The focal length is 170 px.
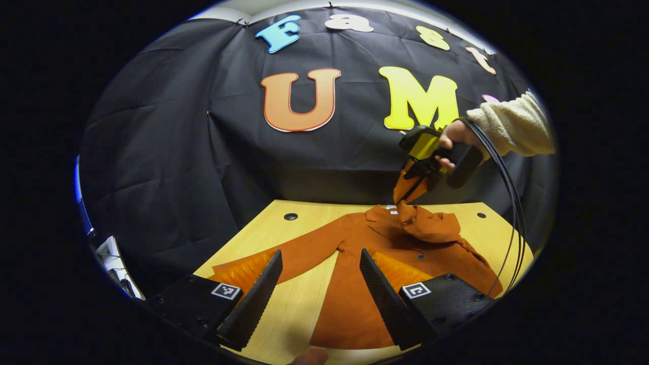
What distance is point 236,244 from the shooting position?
1.297 ft

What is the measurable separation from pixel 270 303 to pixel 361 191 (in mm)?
536

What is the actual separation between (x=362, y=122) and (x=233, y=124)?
1.690 ft

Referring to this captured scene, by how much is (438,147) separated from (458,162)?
0.234ft

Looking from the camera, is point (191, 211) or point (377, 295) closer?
point (377, 295)

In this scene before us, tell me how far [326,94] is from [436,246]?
0.67 meters

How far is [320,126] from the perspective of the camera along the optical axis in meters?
0.54

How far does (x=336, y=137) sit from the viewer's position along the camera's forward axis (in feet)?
1.79

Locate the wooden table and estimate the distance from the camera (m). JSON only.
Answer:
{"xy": [299, 223], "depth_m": 0.545}

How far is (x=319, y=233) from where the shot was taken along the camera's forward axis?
1.551ft

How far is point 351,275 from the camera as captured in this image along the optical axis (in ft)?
0.98

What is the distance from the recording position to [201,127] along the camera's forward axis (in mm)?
504

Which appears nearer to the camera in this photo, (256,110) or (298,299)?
(298,299)

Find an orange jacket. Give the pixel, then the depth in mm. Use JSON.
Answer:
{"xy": [350, 289], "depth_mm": 260}

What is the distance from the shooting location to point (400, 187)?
32.1cm

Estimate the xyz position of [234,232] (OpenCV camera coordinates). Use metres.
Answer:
(-0.438, 0.259, 0.688)

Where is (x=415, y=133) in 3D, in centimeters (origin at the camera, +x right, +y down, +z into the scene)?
(16.2, -10.5, 23.9)

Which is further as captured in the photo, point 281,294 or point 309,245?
point 309,245

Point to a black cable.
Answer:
[519,216]

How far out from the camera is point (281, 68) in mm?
484
